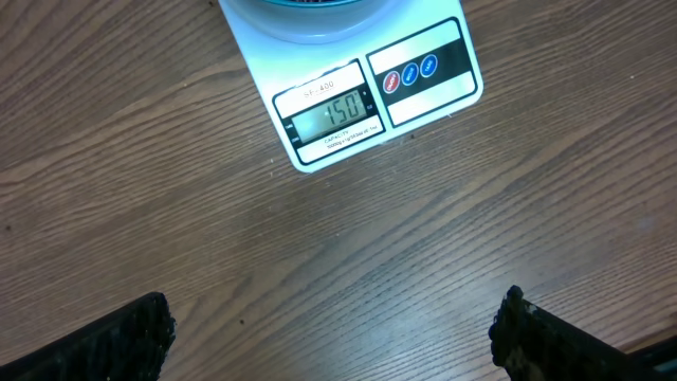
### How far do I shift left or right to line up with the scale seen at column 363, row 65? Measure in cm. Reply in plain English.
The TCP must translate sideways to align with the scale, by 1.7 cm to the right.

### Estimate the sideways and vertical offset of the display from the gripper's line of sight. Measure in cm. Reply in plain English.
Depth aside, aligning with the display needs a move of 0.2 cm to the right and 1.4 cm up.

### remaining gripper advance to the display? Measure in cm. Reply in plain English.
In the gripper's forward direction, the gap from the tips to the display measures 18.2 cm.

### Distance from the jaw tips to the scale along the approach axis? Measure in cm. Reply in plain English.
The approach depth from the fingertips to the scale is about 18.8 cm.

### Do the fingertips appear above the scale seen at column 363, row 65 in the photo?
No.

